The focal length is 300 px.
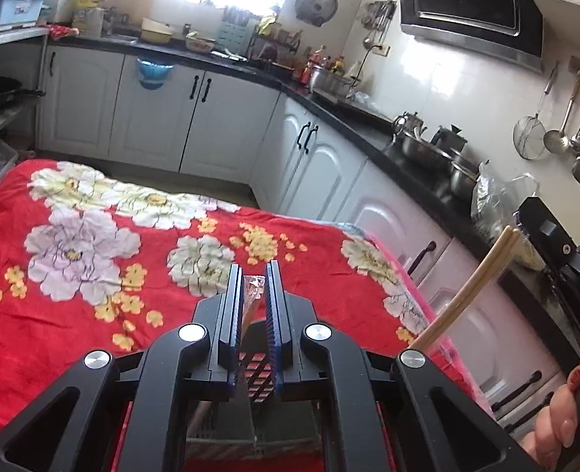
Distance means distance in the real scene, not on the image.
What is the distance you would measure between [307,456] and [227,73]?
1.501m

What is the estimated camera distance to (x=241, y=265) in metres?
0.443

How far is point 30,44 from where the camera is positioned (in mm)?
798

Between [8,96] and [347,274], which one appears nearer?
[347,274]

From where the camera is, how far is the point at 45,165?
1.287 feet

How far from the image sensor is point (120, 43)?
1030 mm

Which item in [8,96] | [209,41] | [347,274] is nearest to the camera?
[347,274]

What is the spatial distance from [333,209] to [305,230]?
0.464 metres

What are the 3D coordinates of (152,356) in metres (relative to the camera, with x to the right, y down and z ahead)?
(-0.033, 0.031, 0.067)

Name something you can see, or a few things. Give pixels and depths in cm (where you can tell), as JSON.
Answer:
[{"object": "packet", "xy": [251, 290]}, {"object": "red cloth", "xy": [51, 292], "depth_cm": 27.2}]

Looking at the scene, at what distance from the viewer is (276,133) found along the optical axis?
148.4 cm

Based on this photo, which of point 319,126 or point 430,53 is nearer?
point 319,126

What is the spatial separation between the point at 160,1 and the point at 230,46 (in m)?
0.558

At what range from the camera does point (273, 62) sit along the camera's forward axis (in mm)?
1632

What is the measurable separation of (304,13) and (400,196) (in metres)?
1.640

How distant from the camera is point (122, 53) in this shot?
41.72 inches

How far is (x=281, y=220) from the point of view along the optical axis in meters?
0.586

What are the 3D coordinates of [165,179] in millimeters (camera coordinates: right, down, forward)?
(-668, -297, 1529)
